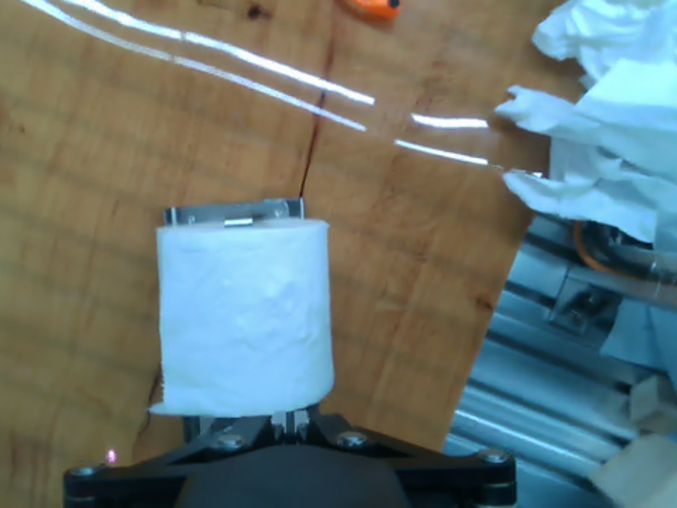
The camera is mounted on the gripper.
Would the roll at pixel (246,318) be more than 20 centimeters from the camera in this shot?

Yes.

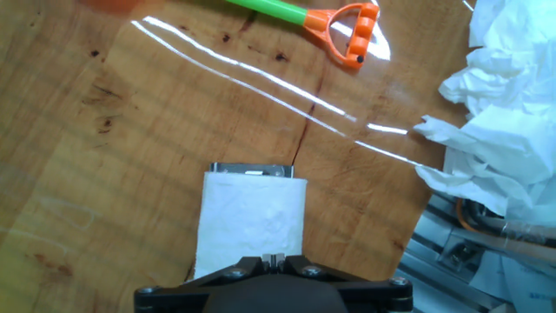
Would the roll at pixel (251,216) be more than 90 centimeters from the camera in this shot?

No.

